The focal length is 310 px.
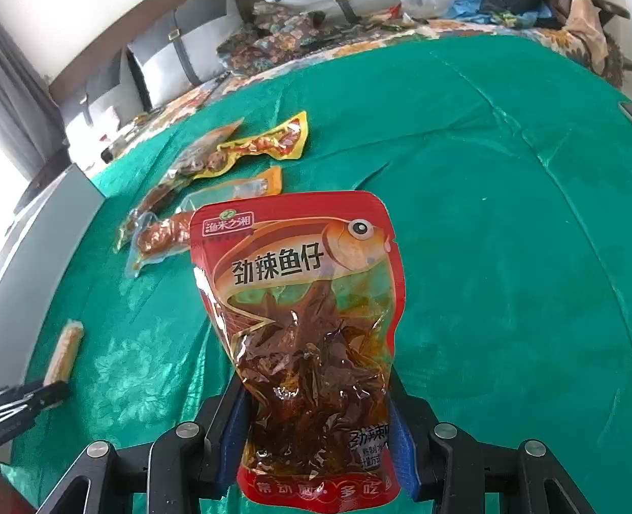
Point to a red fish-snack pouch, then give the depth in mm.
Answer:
(301,308), 93 mm

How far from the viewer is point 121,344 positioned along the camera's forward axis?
22.3 centimetres

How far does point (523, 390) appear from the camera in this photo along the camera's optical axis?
4.41 inches

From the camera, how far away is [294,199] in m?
0.104

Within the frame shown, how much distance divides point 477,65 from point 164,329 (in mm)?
472

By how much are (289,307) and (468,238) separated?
0.132 m

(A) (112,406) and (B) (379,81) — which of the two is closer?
(A) (112,406)

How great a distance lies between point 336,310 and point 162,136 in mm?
621

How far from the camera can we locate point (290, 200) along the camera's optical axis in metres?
0.104

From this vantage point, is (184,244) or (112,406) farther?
(184,244)

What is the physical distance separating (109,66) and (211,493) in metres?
1.727

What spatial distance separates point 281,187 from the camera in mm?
264

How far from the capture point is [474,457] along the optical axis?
5.8 centimetres

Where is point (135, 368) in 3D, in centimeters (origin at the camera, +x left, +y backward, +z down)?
(13.9, -20.0, 8.2)

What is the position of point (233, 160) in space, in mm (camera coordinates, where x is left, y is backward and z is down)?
(90, -325, -108)

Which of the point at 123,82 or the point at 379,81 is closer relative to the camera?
the point at 379,81

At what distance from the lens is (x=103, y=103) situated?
111.8cm

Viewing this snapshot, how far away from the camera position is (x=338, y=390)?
0.287 ft
